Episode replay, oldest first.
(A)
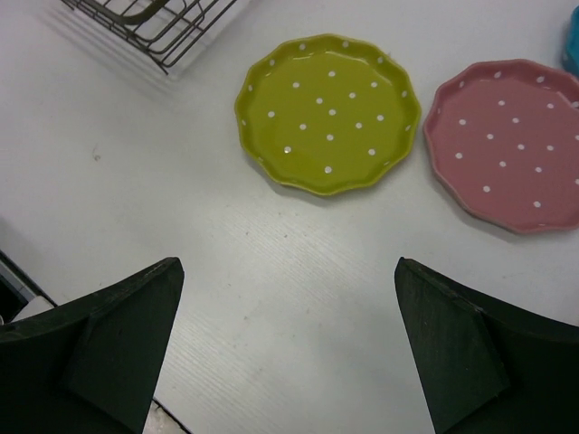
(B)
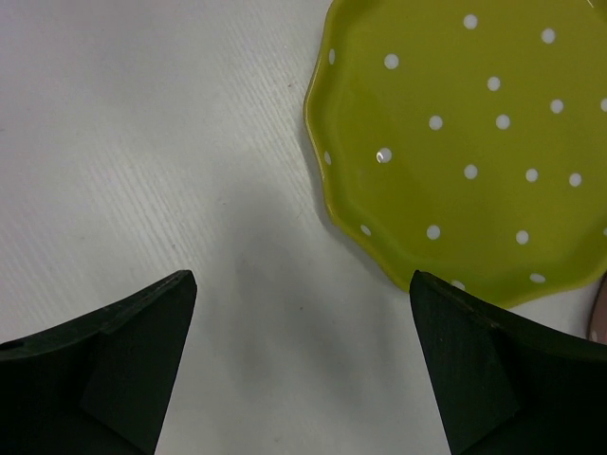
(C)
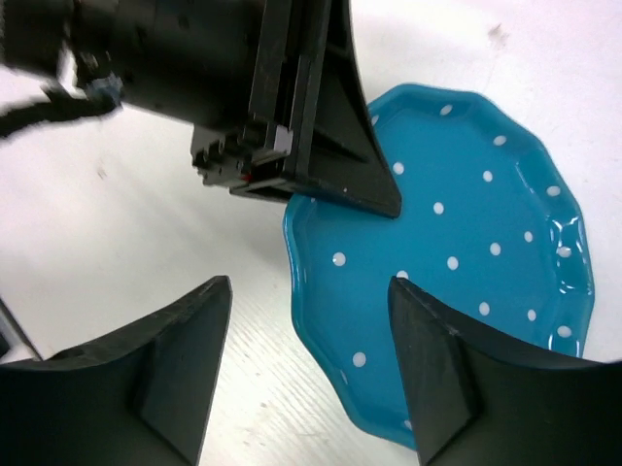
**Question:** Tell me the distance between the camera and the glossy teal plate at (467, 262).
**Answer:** about 217 mm

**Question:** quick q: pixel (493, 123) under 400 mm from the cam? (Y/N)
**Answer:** Y

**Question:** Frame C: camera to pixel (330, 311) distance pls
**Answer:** about 185 mm

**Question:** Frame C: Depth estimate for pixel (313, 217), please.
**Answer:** about 189 mm

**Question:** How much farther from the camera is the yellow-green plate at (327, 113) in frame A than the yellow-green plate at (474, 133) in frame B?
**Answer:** 194 mm

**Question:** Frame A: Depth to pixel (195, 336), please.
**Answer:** about 335 mm

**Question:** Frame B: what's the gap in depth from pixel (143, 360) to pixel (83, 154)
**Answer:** about 85 mm

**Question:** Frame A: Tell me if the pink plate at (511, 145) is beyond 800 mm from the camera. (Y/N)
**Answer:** N

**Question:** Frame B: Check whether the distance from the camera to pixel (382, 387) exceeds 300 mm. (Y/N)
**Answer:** N

